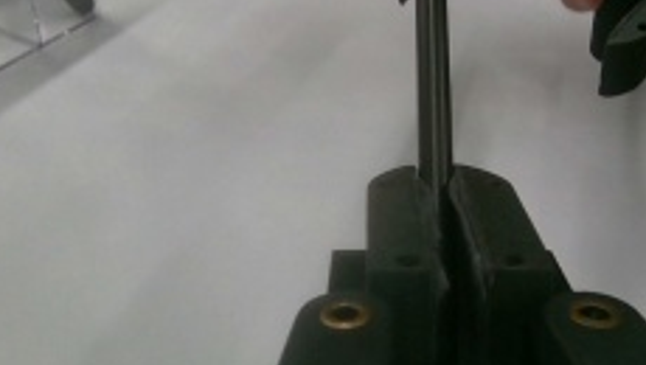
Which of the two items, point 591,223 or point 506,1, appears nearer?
point 591,223

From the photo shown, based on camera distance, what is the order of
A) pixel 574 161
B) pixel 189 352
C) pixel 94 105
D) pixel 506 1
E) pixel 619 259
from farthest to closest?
1. pixel 506 1
2. pixel 574 161
3. pixel 94 105
4. pixel 619 259
5. pixel 189 352

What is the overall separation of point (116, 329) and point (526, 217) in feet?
0.464

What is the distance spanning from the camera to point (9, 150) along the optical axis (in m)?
0.238

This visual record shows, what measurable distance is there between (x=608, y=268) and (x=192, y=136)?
17.8cm

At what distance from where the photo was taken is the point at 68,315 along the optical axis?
190 millimetres

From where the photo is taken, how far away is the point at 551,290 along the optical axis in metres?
0.075

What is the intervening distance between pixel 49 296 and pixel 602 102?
28.9 centimetres

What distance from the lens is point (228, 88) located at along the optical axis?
287mm

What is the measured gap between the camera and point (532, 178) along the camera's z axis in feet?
0.887

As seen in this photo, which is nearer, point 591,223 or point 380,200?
point 380,200

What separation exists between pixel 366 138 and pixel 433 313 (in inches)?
7.81

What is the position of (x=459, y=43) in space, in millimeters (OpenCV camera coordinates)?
(81, -82, 354)

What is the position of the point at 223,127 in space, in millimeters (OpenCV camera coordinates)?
(-42, -24, 266)

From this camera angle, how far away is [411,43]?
346mm

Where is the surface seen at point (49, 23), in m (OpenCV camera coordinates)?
(-0.123, -0.072, 0.285)

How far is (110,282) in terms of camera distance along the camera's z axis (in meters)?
0.200

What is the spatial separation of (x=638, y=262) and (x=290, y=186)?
145 mm

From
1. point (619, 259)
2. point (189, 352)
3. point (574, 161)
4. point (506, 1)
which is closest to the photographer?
point (189, 352)

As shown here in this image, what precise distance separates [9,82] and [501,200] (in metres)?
0.240

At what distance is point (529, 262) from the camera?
0.076m

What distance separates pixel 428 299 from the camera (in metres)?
0.077

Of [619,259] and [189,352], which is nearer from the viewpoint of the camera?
[189,352]
